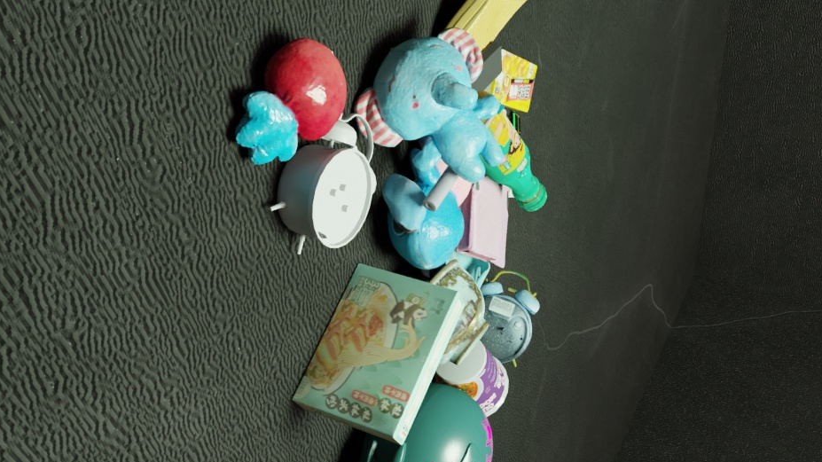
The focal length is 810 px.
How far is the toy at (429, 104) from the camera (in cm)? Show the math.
Endpoints: (460, 29), (461, 177)
Actual size ≈ 17.1 cm
Apparent size = sqrt((461 - 460)^2 + (177 - 29)^2) = 148 px
Distance from the camera = focal length * actual size / apparent size = 810 * 17.1 / 148 = 93.6 cm
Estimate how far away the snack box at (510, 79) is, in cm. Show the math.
Endpoints: (484, 66), (533, 90)
Actual size ≈ 8.4 cm
Apparent size = sqrt((533 - 484)^2 + (90 - 66)^2) = 55 px
Distance from the camera = focal length * actual size / apparent size = 810 * 8.4 / 55 = 123.7 cm
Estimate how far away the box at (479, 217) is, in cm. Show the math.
Endpoints: (485, 177), (479, 259)
Actual size ≈ 12.3 cm
Apparent size = sqrt((485 - 479)^2 + (259 - 177)^2) = 82 px
Distance from the camera = focal length * actual size / apparent size = 810 * 12.3 / 82 = 121.5 cm
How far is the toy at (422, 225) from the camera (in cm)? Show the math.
Endpoints: (412, 153), (452, 258)
Actual size ≈ 14.8 cm
Apparent size = sqrt((452 - 412)^2 + (258 - 153)^2) = 112 px
Distance from the camera = focal length * actual size / apparent size = 810 * 14.8 / 112 = 107.0 cm
